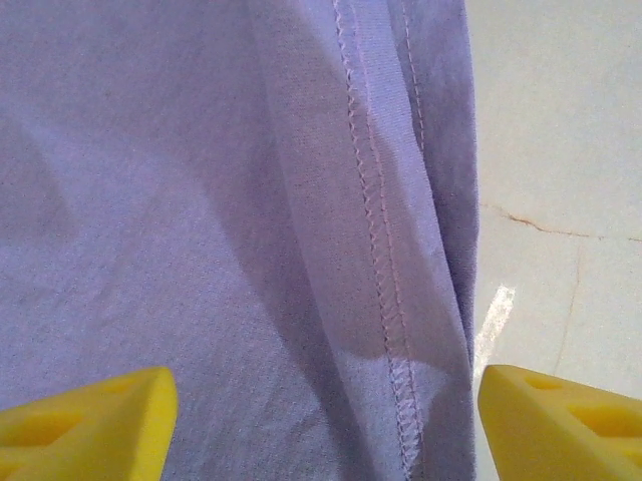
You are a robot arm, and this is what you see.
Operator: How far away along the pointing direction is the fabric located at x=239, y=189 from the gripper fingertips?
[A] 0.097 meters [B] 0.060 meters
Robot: [B] 0.060 meters
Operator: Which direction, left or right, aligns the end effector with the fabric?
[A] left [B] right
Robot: [A] left
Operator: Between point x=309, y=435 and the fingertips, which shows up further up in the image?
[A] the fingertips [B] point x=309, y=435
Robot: [A] the fingertips
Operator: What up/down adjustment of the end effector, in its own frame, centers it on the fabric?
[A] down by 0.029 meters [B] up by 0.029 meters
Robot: [B] up by 0.029 meters
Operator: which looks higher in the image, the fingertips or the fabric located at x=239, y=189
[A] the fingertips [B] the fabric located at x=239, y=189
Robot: [B] the fabric located at x=239, y=189
